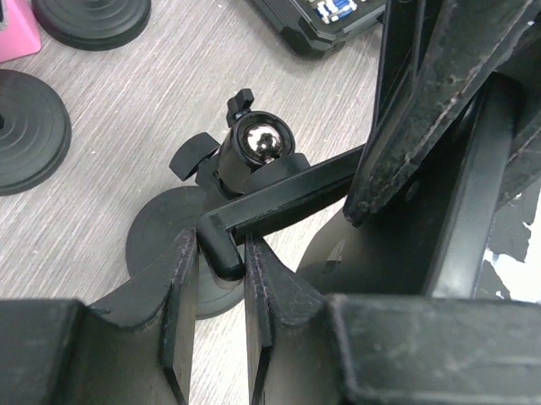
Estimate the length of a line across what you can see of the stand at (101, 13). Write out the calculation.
Physical span: about 10.5 cm
Edges: (35, 13), (150, 13)
Apparent span = 150 - 35 = 115 px
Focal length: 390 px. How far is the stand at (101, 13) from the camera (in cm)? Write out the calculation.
Depth = focal length * physical span / apparent span = 390 * 10.5 / 115 = 35.6 cm
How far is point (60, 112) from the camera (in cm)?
33.4
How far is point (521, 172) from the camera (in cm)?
8.1
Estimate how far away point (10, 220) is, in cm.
31.5
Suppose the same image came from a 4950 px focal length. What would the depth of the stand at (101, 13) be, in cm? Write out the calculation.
Depth = focal length * physical span / apparent span = 4950 * 10.5 / 115 = 452.0 cm
